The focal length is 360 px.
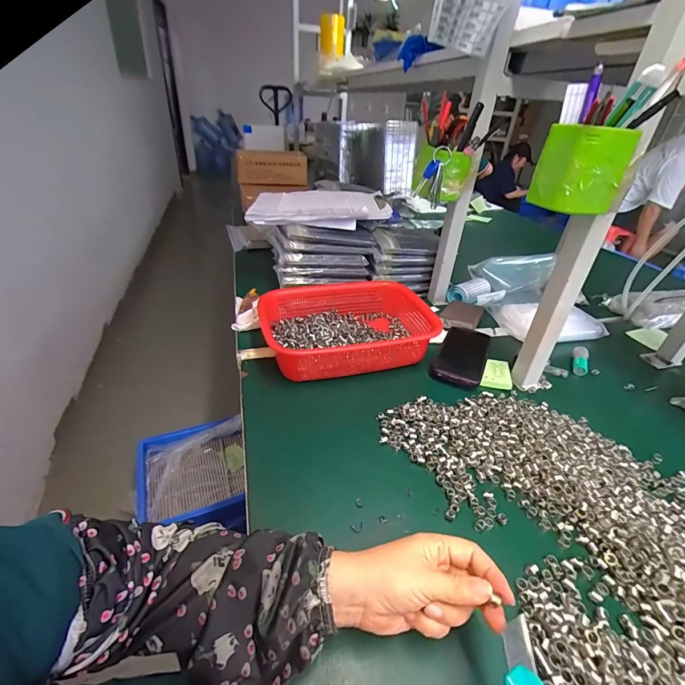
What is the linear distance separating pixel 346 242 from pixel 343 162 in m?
1.570

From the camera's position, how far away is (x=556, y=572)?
1.126 ft

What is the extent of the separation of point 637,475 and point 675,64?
0.446m

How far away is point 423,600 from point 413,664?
66 millimetres

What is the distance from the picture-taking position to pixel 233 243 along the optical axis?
1.127 metres

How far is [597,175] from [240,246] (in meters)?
0.960

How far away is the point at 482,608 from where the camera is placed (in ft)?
0.875

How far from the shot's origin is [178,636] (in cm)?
27.5

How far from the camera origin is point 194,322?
191.9 centimetres

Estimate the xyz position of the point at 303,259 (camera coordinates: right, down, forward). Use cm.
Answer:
(-8.0, -17.3, 74.2)

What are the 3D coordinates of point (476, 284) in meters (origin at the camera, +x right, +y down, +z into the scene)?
(0.315, -0.136, 0.841)

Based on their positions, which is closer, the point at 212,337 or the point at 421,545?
the point at 421,545

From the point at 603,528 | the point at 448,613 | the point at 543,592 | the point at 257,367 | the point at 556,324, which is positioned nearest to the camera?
the point at 448,613

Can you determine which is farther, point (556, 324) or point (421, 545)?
point (556, 324)

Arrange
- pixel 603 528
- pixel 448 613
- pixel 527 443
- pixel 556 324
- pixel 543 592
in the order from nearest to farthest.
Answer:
pixel 448 613 < pixel 543 592 < pixel 603 528 < pixel 527 443 < pixel 556 324

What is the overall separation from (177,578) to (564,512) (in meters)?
0.393

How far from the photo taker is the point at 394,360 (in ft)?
1.907

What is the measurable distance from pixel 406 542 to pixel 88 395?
70.03 inches

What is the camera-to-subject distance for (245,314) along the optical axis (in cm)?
69.9

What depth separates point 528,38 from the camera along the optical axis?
54.1 cm

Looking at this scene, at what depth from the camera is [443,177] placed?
0.638 meters

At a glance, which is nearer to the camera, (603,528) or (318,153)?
(603,528)

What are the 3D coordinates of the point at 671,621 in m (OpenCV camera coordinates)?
(0.286, 0.243, 0.310)
